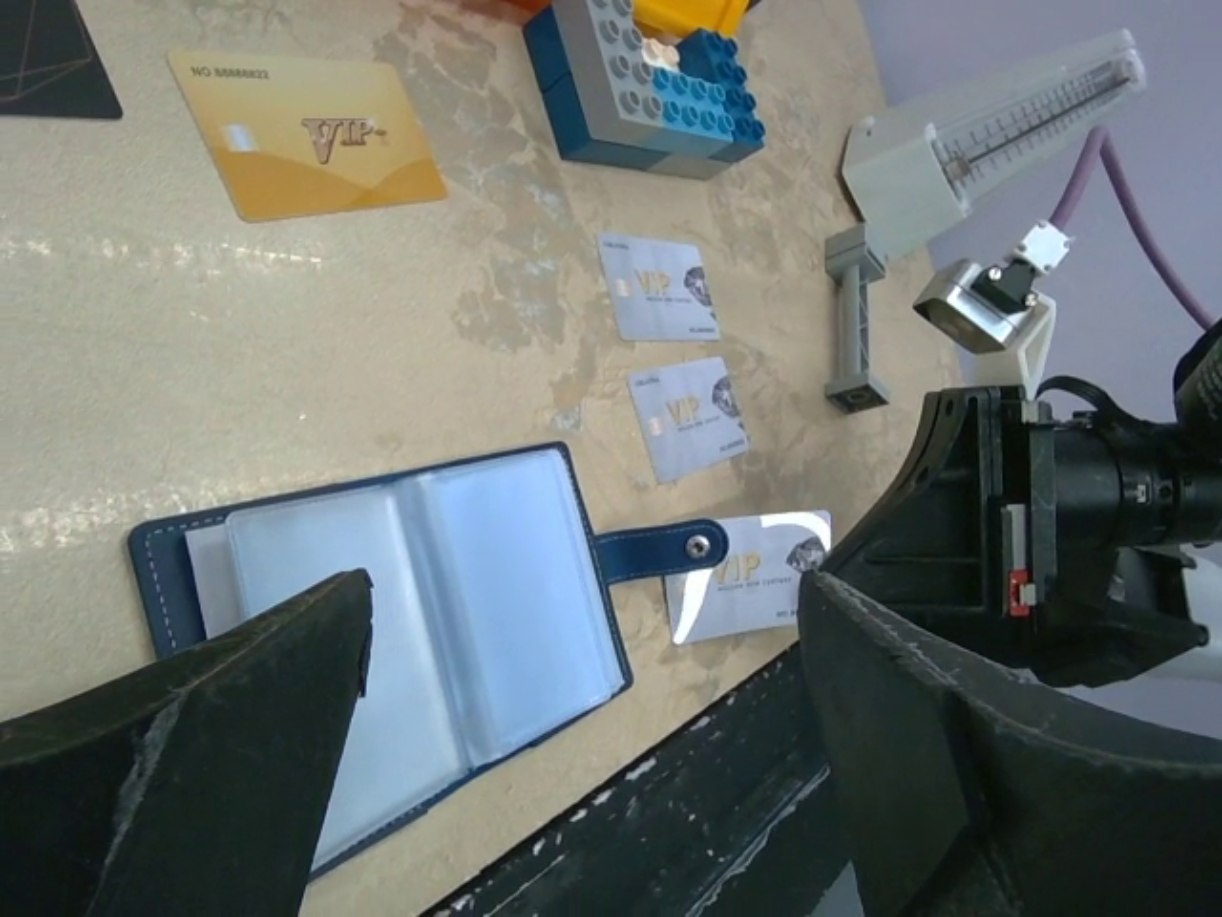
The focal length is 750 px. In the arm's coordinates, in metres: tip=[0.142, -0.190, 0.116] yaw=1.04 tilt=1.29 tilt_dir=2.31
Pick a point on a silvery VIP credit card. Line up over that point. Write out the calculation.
Silvery VIP credit card: pixel (749, 593)
Spot straight below the gripper: (333, 628)
Offset right in the image ≈ 0.196 m
Offset up in the image ≈ 0.030 m
Image right, in the arm's axes = (cos(yaw), sin(yaw)) = (cos(1.04), sin(1.04)) = (0.506, 0.862)
Image up, in the arm's axes = (-sin(yaw), cos(yaw)) = (-0.862, 0.506)
Move = offset right × image right + offset up × image up = 0.196 × (0.506, 0.862) + 0.030 × (-0.862, 0.506) = (0.073, 0.184) m
New position = tip + move = (0.142, -0.190) + (0.073, 0.184) = (0.215, -0.006) m
Length of the move = √(0.073² + 0.184²) = 0.198 m
Lined up already (within 0.02 m)? 0.198 ≥ 0.02, so no
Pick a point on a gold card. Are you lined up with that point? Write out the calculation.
Gold card: pixel (308, 138)
Spot straight below the gripper: (333, 628)
Offset right in the image ≈ -0.031 m
Offset up in the image ≈ 0.159 m
Image right, in the arm's axes = (cos(yaw), sin(yaw)) = (cos(1.04), sin(1.04)) = (0.506, 0.862)
Image up, in the arm's axes = (-sin(yaw), cos(yaw)) = (-0.862, 0.506)
Move = offset right × image right + offset up × image up = -0.031 × (0.506, 0.862) + 0.159 × (-0.862, 0.506) = (-0.153, 0.054) m
New position = tip + move = (0.142, -0.190) + (-0.153, 0.054) = (-0.011, -0.136) m
Length of the move = √((-0.153)² + 0.054²) = 0.162 m
Lined up (within 0.02 m)? 0.162 ≥ 0.02, so no
